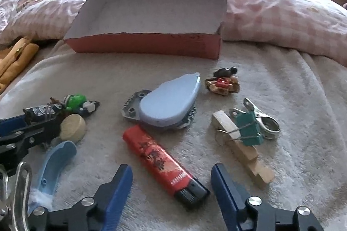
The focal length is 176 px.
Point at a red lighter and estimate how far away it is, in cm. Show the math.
Pixel: (163, 162)
Opposite edges: (154, 177), (172, 157)
Size in pixels = sqrt((172 - 154)^2 + (177 - 157)^2) = 27 px
Real size: about 2.0 cm
Depth = focal length * real size / size in pixels = 176 * 2.0 / 27 = 13.0 cm
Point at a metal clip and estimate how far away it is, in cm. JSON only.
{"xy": [263, 118], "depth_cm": 14.5}
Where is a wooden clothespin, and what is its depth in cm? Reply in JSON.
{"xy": [243, 150], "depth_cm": 12.4}
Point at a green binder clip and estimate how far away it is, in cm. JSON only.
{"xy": [247, 127], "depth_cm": 12.2}
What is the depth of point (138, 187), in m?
0.120
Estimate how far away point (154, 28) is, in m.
0.274
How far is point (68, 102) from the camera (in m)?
0.166
